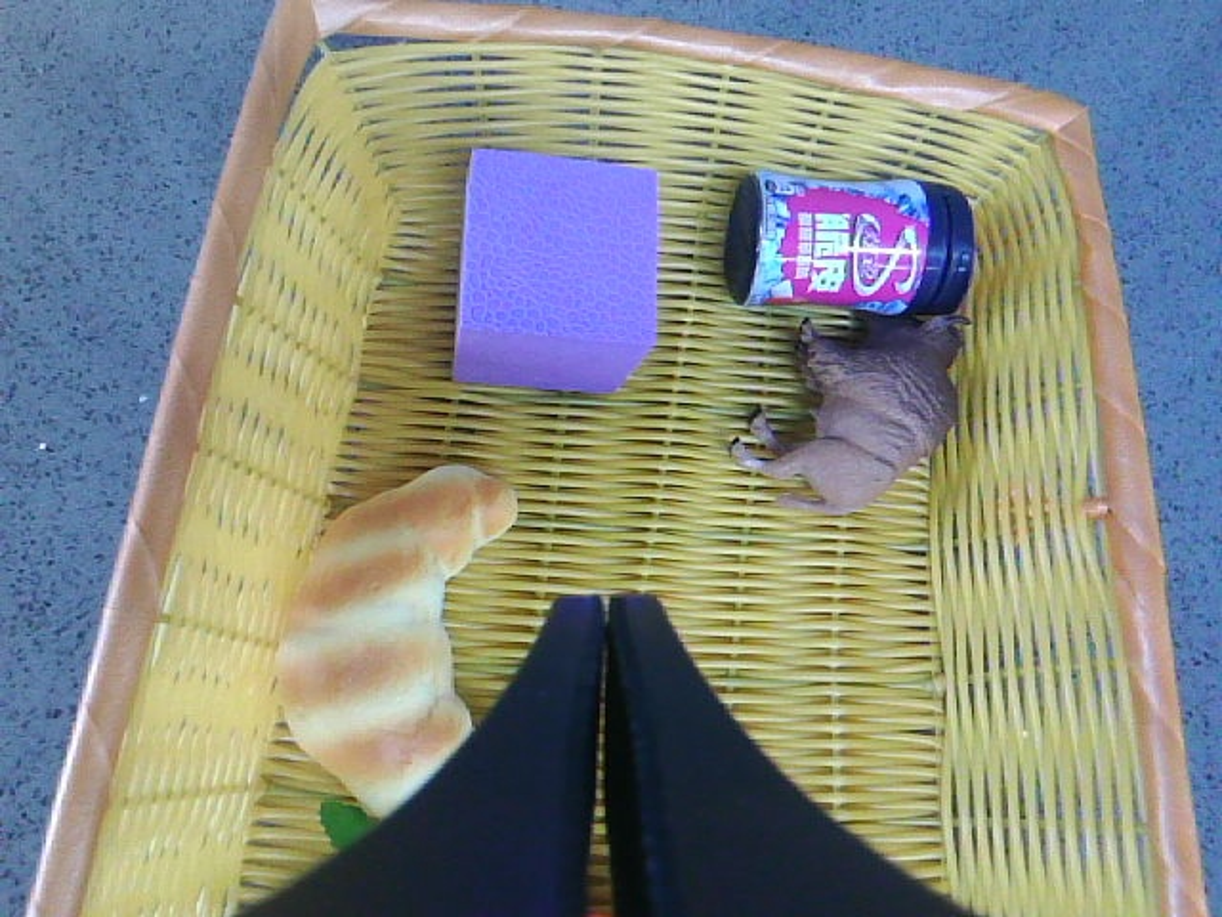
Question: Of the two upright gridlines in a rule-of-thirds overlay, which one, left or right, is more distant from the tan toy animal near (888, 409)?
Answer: left

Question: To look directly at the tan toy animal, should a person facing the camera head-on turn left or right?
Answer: left

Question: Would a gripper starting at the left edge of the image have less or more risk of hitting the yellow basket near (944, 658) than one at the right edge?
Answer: less

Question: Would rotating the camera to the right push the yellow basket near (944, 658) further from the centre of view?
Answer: no

